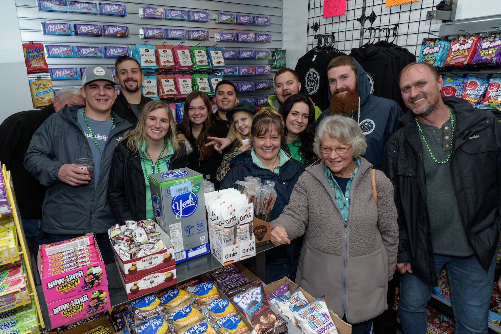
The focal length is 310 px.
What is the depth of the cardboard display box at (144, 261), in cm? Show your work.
Endpoints: (118, 265), (170, 241)
Real size: about 25.9 cm
Apparent size = sqrt((170 - 118)^2 + (265 - 241)^2) = 57 px
Depth = focal length * real size / apparent size = 310 * 25.9 / 57 = 140.9 cm
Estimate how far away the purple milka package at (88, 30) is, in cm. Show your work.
Endpoints: (74, 29), (102, 30)
Real size: about 35.9 cm
Apparent size = sqrt((102 - 74)^2 + (30 - 29)^2) = 28 px
Depth = focal length * real size / apparent size = 310 * 35.9 / 28 = 397.5 cm
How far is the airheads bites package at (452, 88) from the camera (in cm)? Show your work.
Endpoints: (442, 87), (465, 87)
Real size: about 20.4 cm
Apparent size = 465 - 442 = 23 px
Depth = focal length * real size / apparent size = 310 * 20.4 / 23 = 275.0 cm
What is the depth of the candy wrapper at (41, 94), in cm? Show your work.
Endpoints: (39, 79), (44, 106)
Real size: about 29.5 cm
Apparent size = sqrt((44 - 39)^2 + (106 - 79)^2) = 27 px
Depth = focal length * real size / apparent size = 310 * 29.5 / 27 = 338.7 cm
